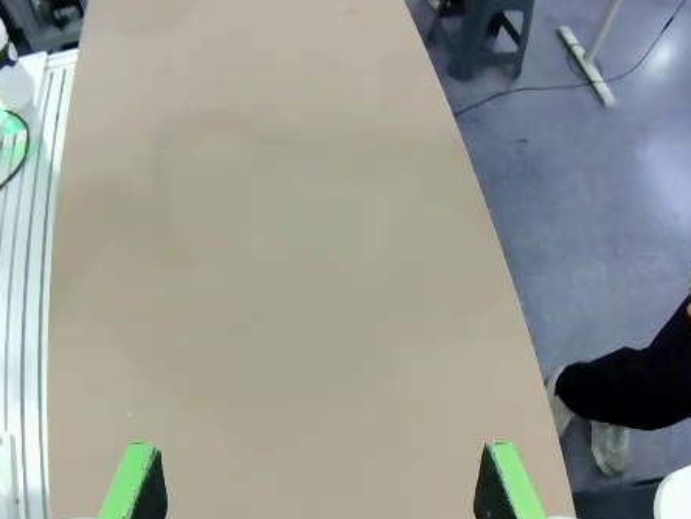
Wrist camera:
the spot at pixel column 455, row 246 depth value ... 29.1 in.
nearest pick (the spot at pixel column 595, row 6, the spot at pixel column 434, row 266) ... The spot at pixel column 434, row 266.
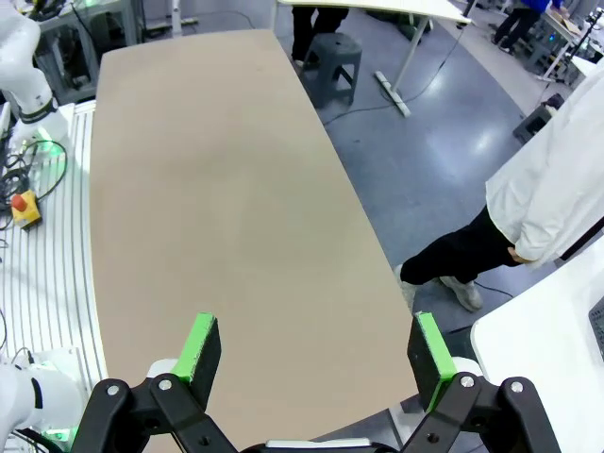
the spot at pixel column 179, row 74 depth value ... 34.8 in.
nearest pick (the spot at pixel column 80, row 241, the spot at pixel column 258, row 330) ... The spot at pixel column 258, row 330.
